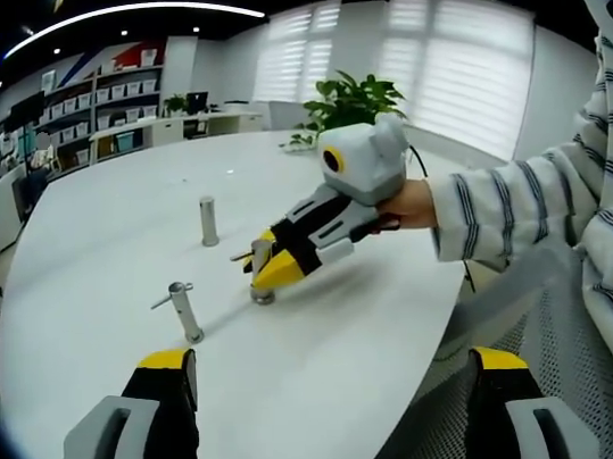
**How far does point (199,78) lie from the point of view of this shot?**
Roughly 424.2 centimeters.

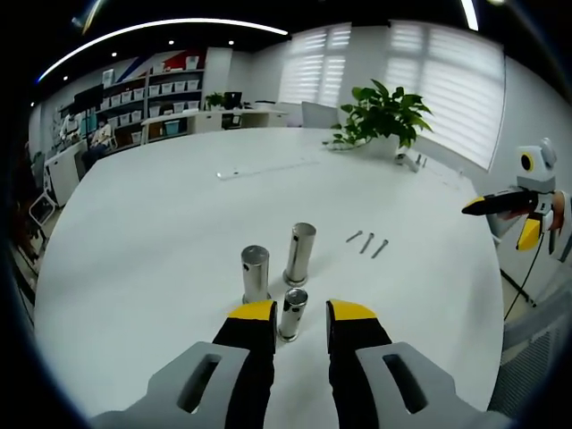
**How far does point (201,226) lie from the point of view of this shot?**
Roughly 23.4 centimeters.

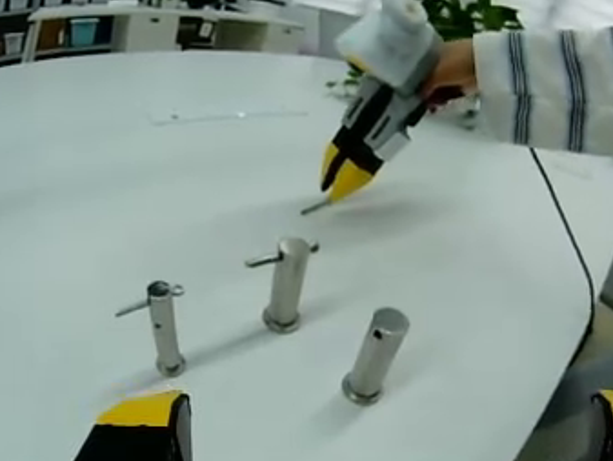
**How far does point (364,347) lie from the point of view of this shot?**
Roughly 20.0 centimeters.

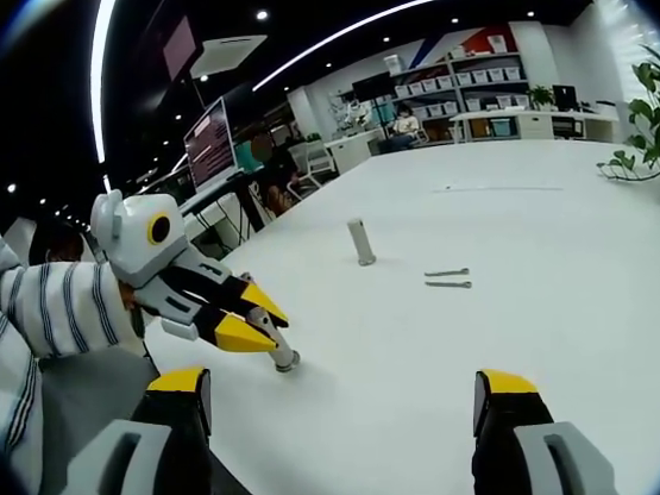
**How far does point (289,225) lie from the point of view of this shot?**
Roughly 63.8 centimeters.

